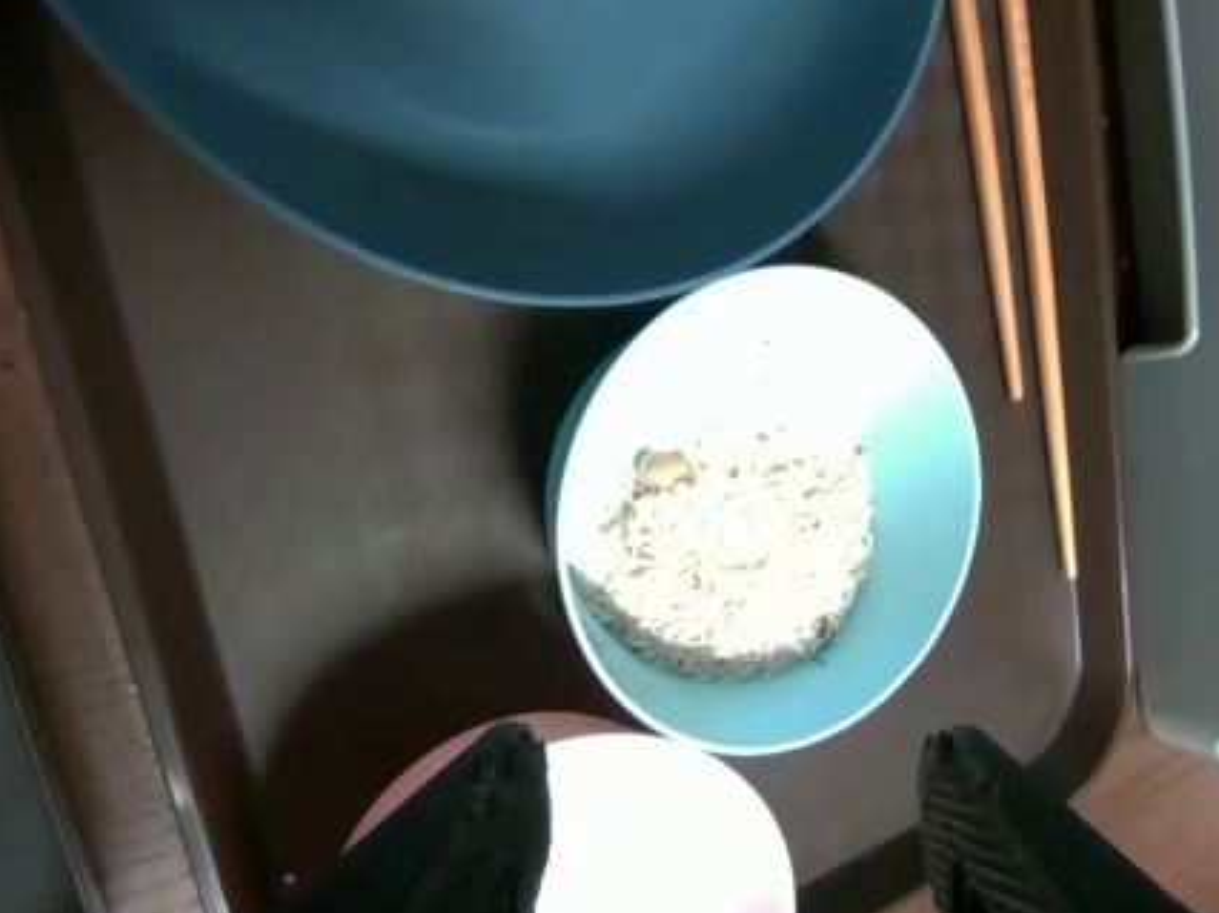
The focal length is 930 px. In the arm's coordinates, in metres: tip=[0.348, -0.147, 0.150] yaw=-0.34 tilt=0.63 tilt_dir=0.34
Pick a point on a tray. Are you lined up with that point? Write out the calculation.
Tray: pixel (307, 402)
Where the gripper would land if lowered vertically: (419, 533)
Offset right in the image ≈ -0.025 m
Offset up in the image ≈ 0.032 m
Image right, in the arm's axes = (cos(yaw), sin(yaw)) = (cos(-0.34), sin(-0.34)) = (0.943, -0.333)
Image up, in the arm's axes = (-sin(yaw), cos(yaw)) = (0.333, 0.943)
Move = offset right * image right + offset up * image up = -0.025 * (0.943, -0.333) + 0.032 * (0.333, 0.943) = (-0.013, 0.039) m
New position = tip + move = (0.348, -0.147) + (-0.013, 0.039) = (0.335, -0.108) m
Distance to move = sqrt((-0.013)^2 + 0.039^2) = 0.041 m
Lined up (within 0.02 m)? 0.041 >= 0.02, so no
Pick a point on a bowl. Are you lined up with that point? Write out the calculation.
Bowl: pixel (791, 347)
Where the gripper would land if lowered vertically: (419, 533)
Offset right in the image ≈ 0.094 m
Offset up in the image ≈ 0.048 m
Image right, in the arm's axes = (cos(yaw), sin(yaw)) = (cos(-0.34), sin(-0.34)) = (0.943, -0.333)
Image up, in the arm's axes = (-sin(yaw), cos(yaw)) = (0.333, 0.943)
Move = offset right * image right + offset up * image up = 0.094 * (0.943, -0.333) + 0.048 * (0.333, 0.943) = (0.105, 0.014) m
New position = tip + move = (0.348, -0.147) + (0.105, 0.014) = (0.453, -0.133) m
Distance to move = sqrt(0.105^2 + 0.014^2) = 0.106 m
Lined up (within 0.02 m)? 0.106 >= 0.02, so no
